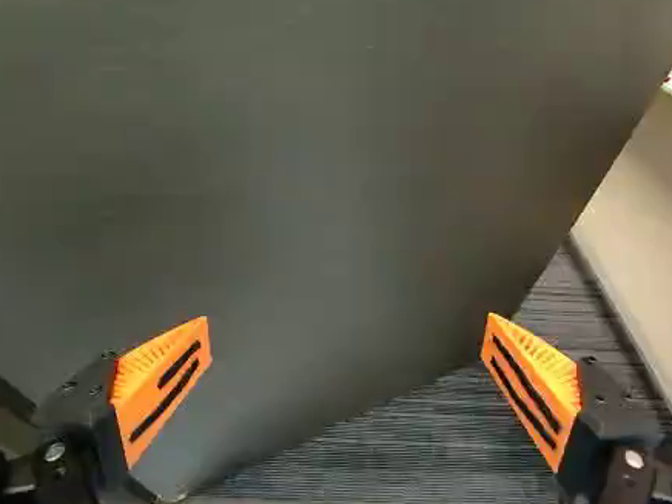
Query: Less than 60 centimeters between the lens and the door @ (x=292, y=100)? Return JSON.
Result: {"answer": true}
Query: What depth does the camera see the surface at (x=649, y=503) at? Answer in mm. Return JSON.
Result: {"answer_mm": 95}
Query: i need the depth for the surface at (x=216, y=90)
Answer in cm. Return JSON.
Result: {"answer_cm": 27.5}
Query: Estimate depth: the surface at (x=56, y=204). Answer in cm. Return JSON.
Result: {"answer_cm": 28.0}
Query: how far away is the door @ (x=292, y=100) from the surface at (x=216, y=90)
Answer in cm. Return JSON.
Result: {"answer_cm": 6.3}
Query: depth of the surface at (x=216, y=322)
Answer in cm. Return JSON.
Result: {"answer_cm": 46.4}
